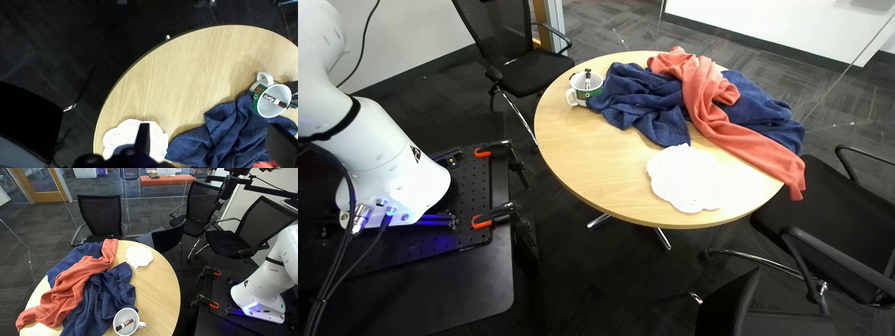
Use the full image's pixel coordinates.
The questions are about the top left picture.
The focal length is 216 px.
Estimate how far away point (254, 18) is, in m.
1.414
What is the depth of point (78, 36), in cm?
125.3
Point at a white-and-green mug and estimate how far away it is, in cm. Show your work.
Location: (266, 105)
Opposite edges: (252, 85), (285, 109)
Apparent size = √((285 - 252)² + (109 - 85)²) = 41 px
Real size ≈ 13.5 cm
Depth = focal length · real size / apparent size = 216 · 13.5 / 41 = 71.1 cm
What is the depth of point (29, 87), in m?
1.325
